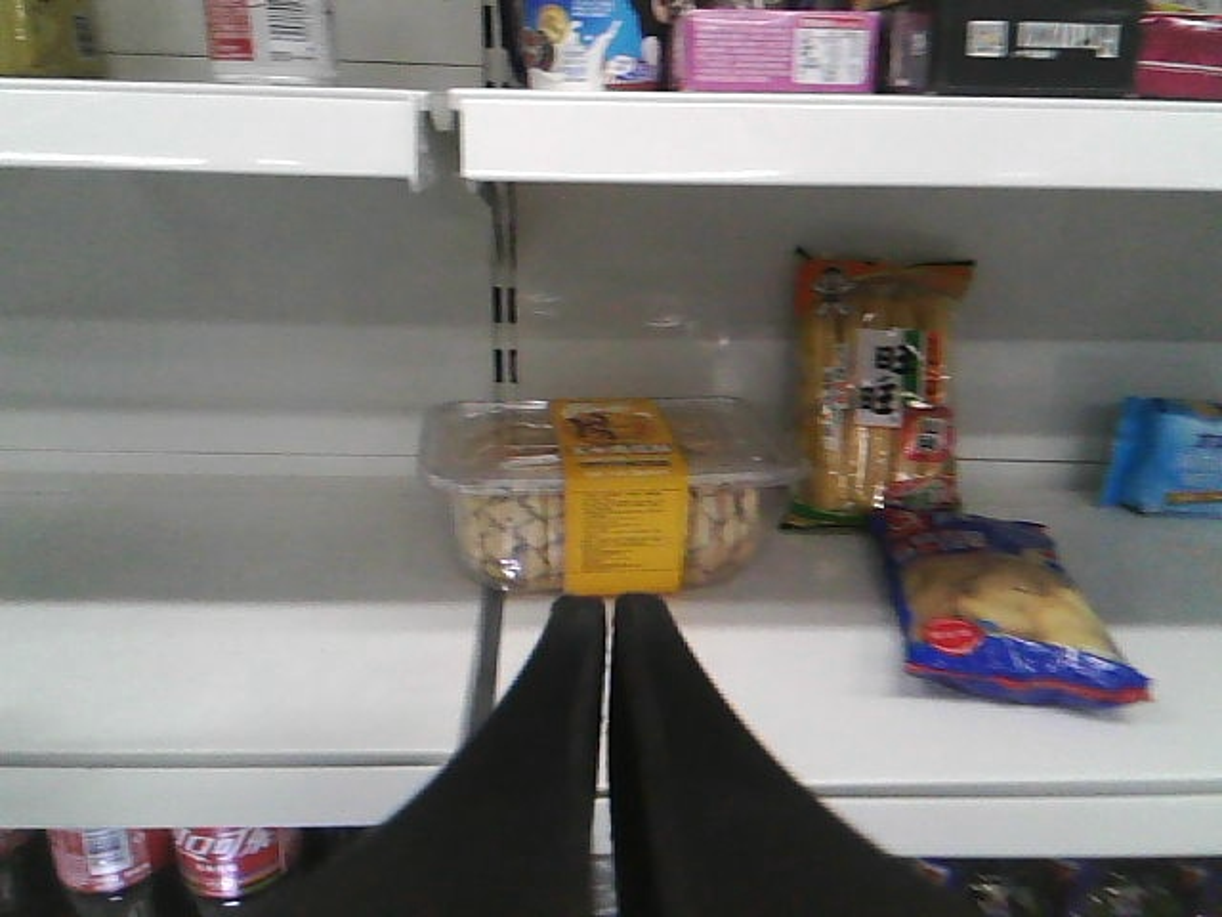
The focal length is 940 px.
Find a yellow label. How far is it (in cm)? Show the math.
Pixel: (625, 467)
Edge pixels: (565, 499), (685, 491)
Apparent size = √((685 - 565)² + (499 - 491)²) = 120 px
Real size ≈ 6.9 cm
Depth = focal length × real size / apparent size = 940 × 6.9 / 120 = 54.0 cm
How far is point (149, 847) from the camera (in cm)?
48.8
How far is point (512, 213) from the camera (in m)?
0.69
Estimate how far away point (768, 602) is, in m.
0.58
